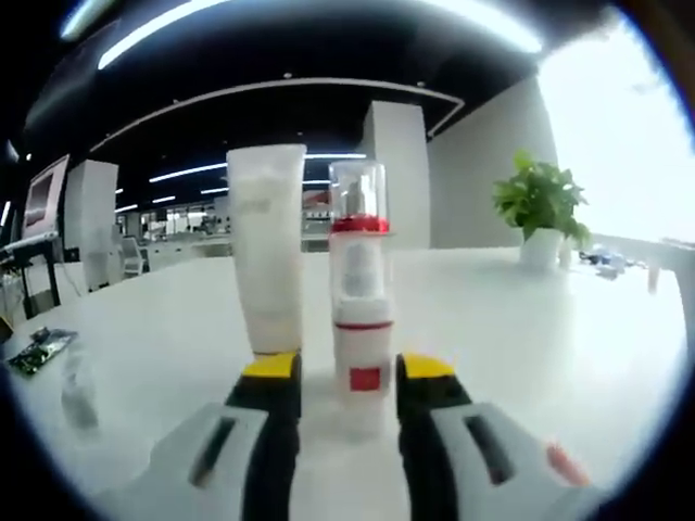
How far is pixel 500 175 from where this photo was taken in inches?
80.61

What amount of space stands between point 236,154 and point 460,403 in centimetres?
18.8

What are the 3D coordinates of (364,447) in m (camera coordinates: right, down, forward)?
(0.011, 0.113, 0.101)

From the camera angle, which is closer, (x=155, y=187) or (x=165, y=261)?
(x=165, y=261)

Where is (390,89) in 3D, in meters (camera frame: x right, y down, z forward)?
(0.571, -2.182, 2.328)

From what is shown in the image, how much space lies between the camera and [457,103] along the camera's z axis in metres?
2.390

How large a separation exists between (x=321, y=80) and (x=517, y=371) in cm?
295.4

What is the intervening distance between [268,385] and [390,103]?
335.6 centimetres

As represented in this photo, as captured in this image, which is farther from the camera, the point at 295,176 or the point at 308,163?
the point at 308,163

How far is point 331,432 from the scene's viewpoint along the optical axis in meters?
0.114

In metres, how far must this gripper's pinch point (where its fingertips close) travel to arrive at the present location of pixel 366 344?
0.037

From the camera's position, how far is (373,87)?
2.300m

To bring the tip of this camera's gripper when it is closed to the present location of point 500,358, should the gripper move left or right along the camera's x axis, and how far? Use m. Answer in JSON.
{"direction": "right", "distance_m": 0.141}

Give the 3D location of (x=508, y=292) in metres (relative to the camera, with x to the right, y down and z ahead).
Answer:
(0.319, 0.068, 0.363)

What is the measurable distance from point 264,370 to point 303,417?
0.239 feet

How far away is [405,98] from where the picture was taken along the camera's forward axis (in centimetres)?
250.4

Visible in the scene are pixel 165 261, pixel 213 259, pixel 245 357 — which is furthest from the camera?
pixel 165 261

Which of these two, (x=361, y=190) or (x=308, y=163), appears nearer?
(x=361, y=190)

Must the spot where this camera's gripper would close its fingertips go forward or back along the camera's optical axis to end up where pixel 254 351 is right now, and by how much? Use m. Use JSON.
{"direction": "forward", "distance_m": 0.030}

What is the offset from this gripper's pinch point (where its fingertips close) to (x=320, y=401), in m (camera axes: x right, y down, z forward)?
(-0.030, 0.052, 0.018)

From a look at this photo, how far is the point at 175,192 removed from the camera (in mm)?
3950

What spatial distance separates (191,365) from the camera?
17.0cm

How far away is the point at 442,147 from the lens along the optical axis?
3.105 meters

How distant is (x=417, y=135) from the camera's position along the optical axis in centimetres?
267.2

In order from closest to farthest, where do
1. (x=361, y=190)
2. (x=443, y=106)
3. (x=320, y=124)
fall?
(x=361, y=190) → (x=443, y=106) → (x=320, y=124)

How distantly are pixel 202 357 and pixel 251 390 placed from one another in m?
0.171

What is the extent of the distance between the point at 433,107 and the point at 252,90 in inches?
100.65
